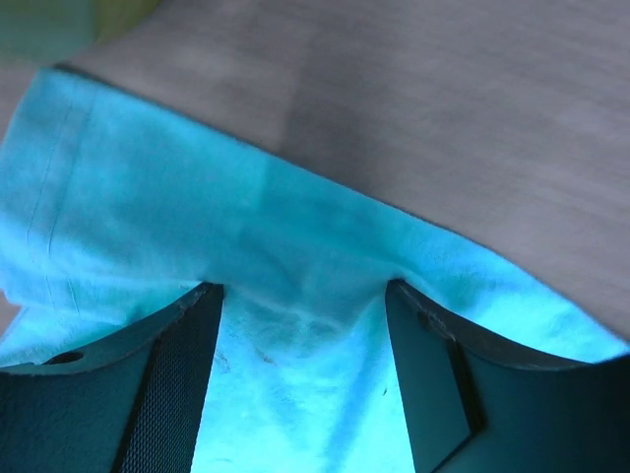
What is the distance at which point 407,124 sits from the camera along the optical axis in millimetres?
134

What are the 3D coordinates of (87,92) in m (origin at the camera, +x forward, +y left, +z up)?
(0.127, 0.076, 0.049)

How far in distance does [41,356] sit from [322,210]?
0.12 meters

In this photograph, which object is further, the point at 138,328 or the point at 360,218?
the point at 360,218

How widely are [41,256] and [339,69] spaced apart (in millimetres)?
120

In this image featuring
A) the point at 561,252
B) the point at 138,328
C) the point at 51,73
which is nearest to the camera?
the point at 138,328

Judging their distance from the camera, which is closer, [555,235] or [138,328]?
[138,328]

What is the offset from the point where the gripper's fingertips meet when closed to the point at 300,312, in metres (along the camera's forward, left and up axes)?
(-0.006, 0.002, -0.009)

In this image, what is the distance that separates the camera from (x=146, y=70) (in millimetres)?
129

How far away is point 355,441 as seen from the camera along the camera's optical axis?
0.534ft

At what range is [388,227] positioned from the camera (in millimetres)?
138

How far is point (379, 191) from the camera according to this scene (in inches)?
5.53

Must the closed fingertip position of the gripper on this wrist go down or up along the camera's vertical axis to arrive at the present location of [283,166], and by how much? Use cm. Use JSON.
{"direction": "up", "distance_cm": 4.3}

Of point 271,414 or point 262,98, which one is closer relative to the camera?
point 262,98

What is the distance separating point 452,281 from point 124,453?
11.5cm

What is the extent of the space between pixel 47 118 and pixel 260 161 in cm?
7.3

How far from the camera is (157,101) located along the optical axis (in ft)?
0.43

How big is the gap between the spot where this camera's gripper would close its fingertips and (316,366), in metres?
0.03

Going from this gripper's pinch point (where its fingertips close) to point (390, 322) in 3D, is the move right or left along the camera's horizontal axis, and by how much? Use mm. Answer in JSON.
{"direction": "right", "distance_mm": 30}

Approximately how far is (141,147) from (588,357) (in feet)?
0.62

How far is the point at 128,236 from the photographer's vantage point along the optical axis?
133mm

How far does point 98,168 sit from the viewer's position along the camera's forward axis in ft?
0.44

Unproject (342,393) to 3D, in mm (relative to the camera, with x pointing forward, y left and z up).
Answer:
(159, -11, -64)

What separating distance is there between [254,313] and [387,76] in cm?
9.6

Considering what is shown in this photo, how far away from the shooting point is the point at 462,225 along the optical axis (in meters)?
0.14

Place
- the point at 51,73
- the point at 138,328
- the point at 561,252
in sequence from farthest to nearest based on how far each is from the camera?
the point at 561,252 > the point at 51,73 > the point at 138,328

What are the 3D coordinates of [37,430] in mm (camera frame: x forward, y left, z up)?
(51, 37, -25)
